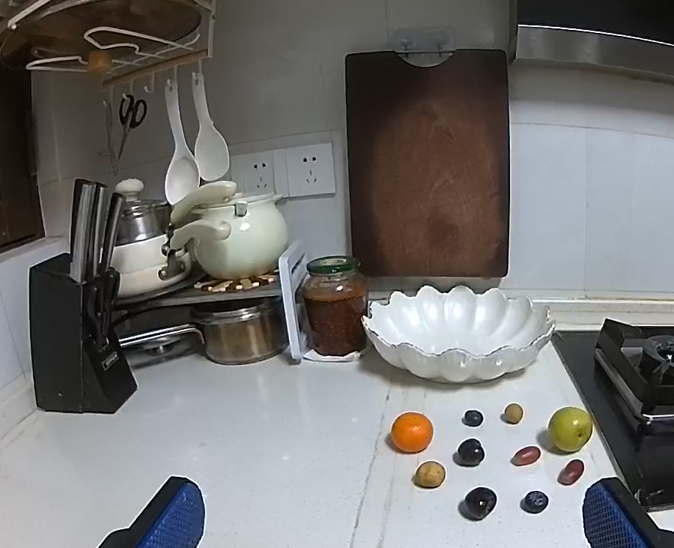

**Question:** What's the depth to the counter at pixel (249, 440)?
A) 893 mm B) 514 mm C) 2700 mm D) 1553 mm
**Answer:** B) 514 mm

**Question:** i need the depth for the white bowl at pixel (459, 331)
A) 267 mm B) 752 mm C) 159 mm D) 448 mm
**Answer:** B) 752 mm

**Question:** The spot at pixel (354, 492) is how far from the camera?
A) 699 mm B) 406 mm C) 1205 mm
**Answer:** B) 406 mm

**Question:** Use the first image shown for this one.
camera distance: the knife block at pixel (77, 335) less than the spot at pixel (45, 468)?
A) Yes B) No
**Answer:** B) No

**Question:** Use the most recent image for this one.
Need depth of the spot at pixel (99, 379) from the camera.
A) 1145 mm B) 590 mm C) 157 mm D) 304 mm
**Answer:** B) 590 mm

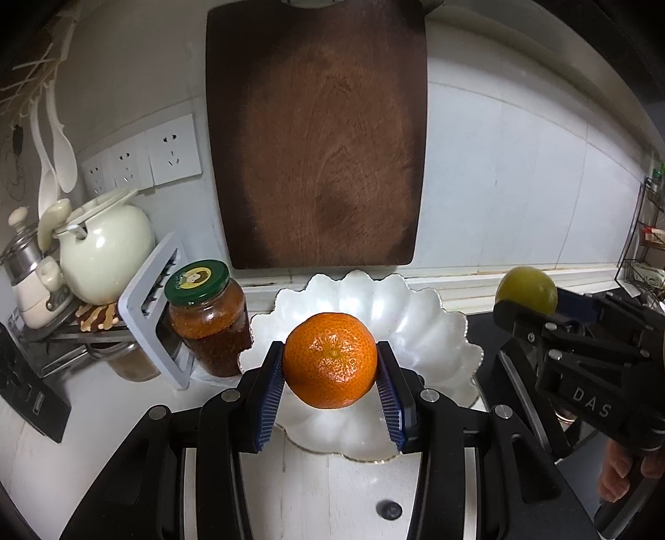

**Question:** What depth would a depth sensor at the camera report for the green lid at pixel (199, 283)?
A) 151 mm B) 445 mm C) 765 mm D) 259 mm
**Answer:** D) 259 mm

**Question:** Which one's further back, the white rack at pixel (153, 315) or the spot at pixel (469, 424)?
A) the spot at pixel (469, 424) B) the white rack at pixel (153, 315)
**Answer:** B) the white rack at pixel (153, 315)

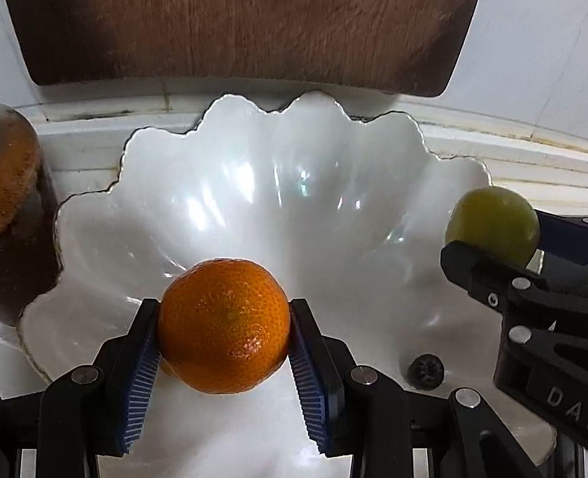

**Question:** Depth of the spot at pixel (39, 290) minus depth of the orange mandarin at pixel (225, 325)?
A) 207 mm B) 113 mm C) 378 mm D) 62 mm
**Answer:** D) 62 mm

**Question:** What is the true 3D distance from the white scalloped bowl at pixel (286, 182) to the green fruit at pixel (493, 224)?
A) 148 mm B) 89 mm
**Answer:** A) 148 mm

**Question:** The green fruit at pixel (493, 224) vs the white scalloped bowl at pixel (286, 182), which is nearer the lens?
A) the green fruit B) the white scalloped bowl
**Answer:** A) the green fruit

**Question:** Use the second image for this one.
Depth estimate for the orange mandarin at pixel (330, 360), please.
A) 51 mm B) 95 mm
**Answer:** B) 95 mm

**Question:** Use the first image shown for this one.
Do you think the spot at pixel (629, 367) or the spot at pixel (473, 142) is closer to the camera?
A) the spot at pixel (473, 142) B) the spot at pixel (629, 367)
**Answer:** B) the spot at pixel (629, 367)

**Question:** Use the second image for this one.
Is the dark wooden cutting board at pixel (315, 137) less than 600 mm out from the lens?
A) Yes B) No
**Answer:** A) Yes

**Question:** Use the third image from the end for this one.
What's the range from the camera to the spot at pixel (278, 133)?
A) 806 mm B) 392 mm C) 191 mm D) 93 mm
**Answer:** A) 806 mm

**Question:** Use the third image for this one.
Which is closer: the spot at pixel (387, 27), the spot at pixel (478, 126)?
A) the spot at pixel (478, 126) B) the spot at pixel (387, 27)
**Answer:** B) the spot at pixel (387, 27)

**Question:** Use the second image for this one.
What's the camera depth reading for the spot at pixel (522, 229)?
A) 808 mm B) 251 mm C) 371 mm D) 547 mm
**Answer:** C) 371 mm

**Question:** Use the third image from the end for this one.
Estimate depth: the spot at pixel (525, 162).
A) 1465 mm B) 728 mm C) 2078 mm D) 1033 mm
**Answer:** B) 728 mm

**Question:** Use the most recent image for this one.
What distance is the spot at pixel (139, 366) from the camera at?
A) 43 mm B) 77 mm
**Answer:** B) 77 mm

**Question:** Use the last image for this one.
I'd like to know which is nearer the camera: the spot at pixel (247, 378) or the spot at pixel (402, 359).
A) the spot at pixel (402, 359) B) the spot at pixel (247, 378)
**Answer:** B) the spot at pixel (247, 378)

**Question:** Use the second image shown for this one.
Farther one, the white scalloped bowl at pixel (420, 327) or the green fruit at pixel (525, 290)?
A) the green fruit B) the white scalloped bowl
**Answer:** B) the white scalloped bowl

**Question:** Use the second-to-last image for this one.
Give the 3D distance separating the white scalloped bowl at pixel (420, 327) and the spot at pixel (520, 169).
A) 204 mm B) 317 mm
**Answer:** B) 317 mm

